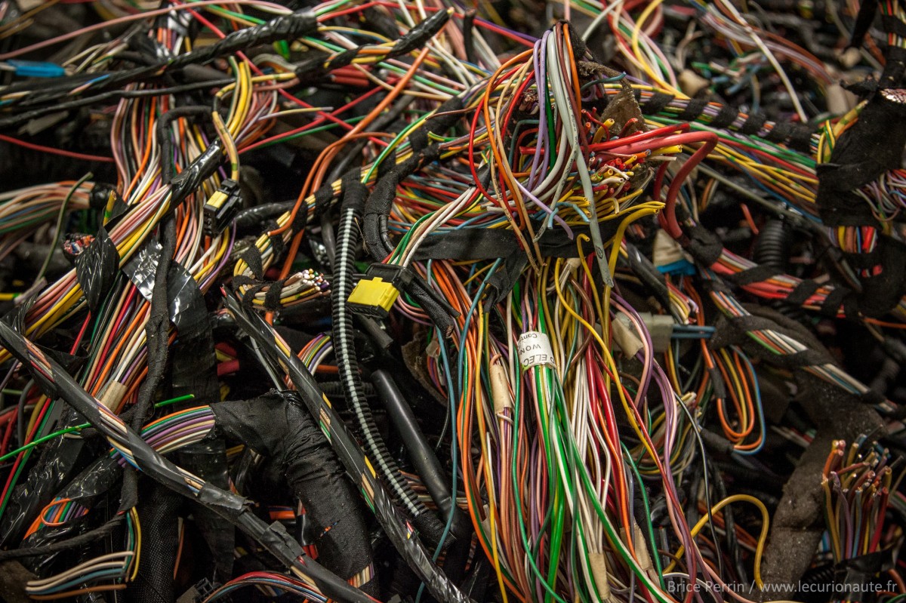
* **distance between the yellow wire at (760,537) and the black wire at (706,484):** 0.04 metres
